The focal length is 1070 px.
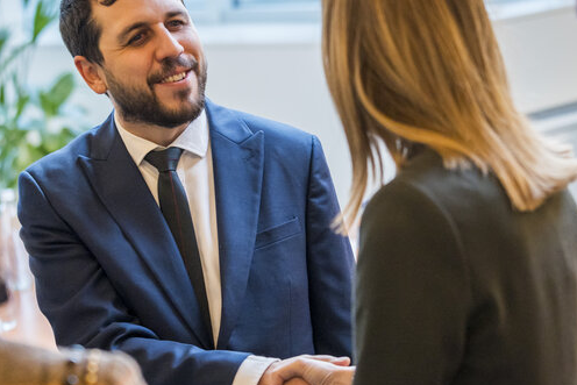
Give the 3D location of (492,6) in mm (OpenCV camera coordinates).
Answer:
(276, -252, 1447)

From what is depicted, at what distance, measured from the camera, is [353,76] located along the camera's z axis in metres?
1.31

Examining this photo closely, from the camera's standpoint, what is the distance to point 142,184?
6.47 ft

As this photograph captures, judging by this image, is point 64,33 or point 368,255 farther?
point 64,33

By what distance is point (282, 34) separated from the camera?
5733mm

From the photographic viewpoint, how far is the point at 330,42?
4.35ft

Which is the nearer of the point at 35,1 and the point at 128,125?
the point at 128,125

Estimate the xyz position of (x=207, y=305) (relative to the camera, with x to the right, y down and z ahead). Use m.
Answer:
(-0.15, 0.20, 1.95)

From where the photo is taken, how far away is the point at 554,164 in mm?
1335

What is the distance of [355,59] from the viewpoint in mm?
1300

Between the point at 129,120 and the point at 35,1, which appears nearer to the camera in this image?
the point at 129,120

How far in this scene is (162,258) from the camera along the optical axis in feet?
6.29

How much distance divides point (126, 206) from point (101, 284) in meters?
0.15

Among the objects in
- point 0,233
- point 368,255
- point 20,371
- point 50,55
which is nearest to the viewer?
point 20,371

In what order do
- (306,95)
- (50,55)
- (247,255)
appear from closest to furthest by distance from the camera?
(247,255), (306,95), (50,55)

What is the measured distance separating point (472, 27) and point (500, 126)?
0.13 metres

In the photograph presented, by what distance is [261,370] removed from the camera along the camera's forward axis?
1.81 meters

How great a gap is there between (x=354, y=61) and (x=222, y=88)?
463 cm

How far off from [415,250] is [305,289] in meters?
0.79

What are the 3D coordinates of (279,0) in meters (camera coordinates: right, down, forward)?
(-0.05, -1.14, 6.43)

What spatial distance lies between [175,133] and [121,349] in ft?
1.40

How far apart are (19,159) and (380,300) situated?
15.4 ft

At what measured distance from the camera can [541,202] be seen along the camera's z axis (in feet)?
4.27
